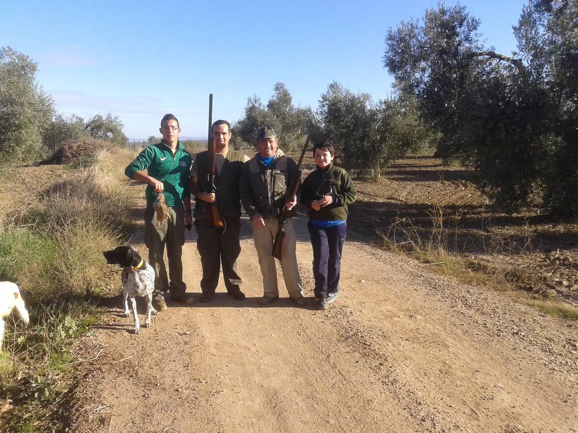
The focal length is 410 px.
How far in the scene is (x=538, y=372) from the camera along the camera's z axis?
3.42 metres

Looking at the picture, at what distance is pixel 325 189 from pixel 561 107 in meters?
6.60

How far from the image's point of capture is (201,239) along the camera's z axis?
477 cm

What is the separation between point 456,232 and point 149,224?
5852mm

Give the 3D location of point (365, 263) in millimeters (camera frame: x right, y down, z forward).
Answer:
(1263, 777, 6746)

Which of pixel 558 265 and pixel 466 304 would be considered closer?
pixel 466 304

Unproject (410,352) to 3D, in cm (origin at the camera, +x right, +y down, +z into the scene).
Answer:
(113, 126, 379)

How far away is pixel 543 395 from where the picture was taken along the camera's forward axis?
3.11m

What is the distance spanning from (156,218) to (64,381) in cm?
175

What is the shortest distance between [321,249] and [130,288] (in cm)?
206

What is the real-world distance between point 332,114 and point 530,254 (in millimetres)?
10454

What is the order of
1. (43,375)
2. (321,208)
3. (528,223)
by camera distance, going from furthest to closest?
(528,223)
(321,208)
(43,375)

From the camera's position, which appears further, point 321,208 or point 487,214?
point 487,214

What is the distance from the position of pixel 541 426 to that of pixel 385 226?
7.35 meters

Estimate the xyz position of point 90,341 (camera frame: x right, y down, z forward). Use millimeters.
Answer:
(-1953, 1229, 4008)

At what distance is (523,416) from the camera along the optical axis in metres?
2.88

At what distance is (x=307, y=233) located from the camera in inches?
367

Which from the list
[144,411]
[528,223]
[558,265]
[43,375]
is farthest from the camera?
[528,223]

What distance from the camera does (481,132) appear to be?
355 inches

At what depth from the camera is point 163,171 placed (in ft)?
14.6

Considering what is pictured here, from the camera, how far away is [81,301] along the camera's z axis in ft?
15.6

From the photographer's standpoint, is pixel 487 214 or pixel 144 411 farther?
pixel 487 214

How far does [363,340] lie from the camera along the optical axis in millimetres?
4016
